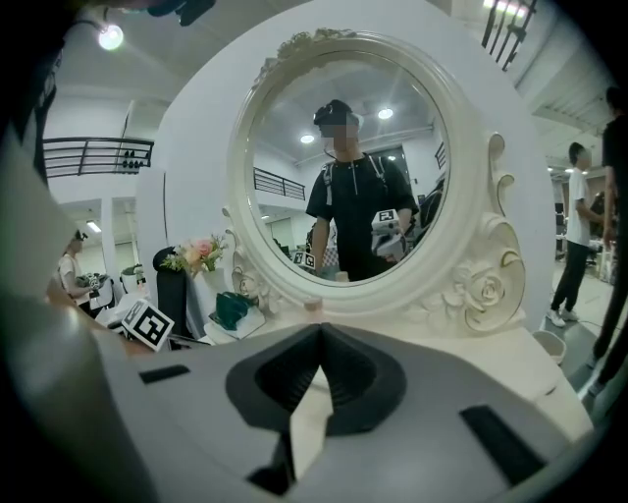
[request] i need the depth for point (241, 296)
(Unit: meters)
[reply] 0.36
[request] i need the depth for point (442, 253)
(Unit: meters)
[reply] 0.18
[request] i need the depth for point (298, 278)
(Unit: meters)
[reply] 0.32
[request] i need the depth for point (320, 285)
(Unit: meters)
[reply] 0.30
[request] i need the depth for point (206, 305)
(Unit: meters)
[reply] 0.69
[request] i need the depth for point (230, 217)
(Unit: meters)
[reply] 0.37
